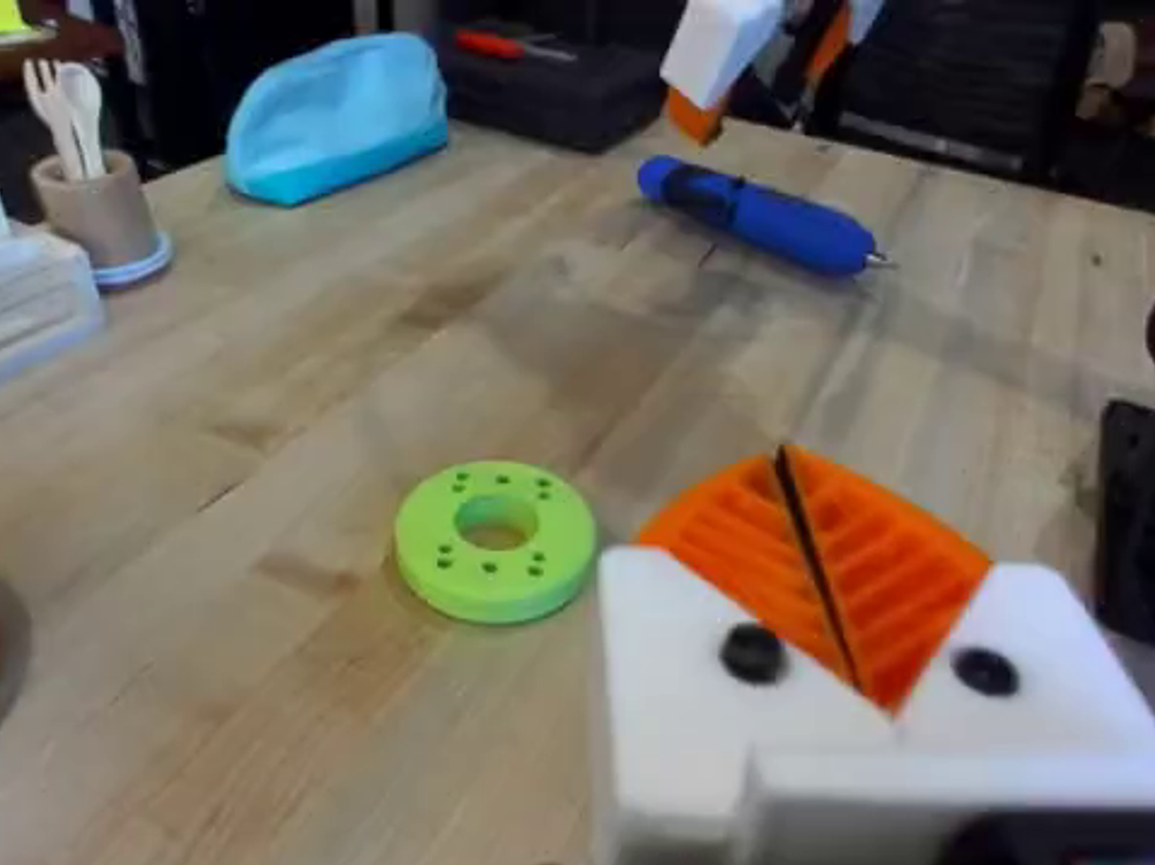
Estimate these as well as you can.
To grasp the green disc located at [496, 527], the gripper must open about 8.4 cm.
Of the screwdriver located at [801, 230] and the green disc located at [496, 527], the one with the larger depth is the screwdriver.
